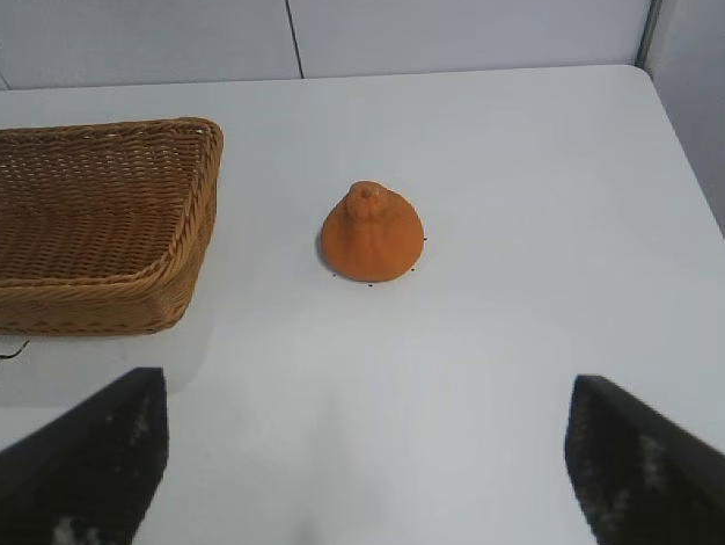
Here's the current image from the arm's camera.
the spot at pixel (75, 177) depth value (millimeters) = 525
depth to the spot at pixel (439, 165) (millimeters) = 571
line length the spot at pixel (228, 227) to the spot at pixel (75, 177) (millimeters) = 138
camera range to the spot at pixel (449, 447) (millimeters) = 379
